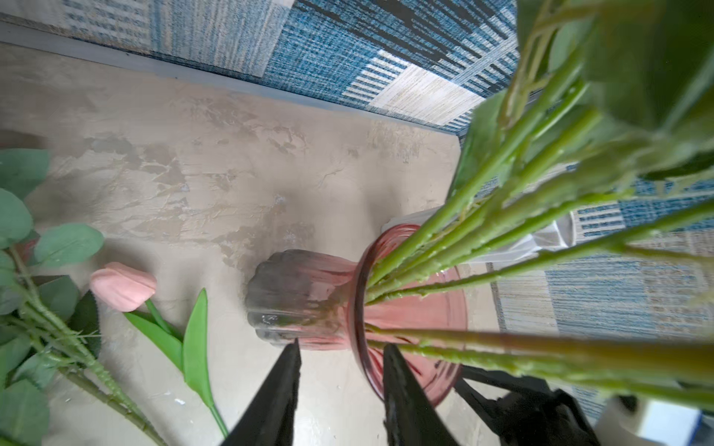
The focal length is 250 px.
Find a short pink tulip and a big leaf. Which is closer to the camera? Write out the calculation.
Short pink tulip: at (122, 285), depth ≈ 20.8 cm
Big leaf: at (70, 242), depth ≈ 18.6 cm
Depths: 18.6 < 20.8
Answer: big leaf
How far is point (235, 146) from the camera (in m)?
0.32
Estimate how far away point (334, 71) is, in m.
0.38
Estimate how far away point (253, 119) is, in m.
0.34
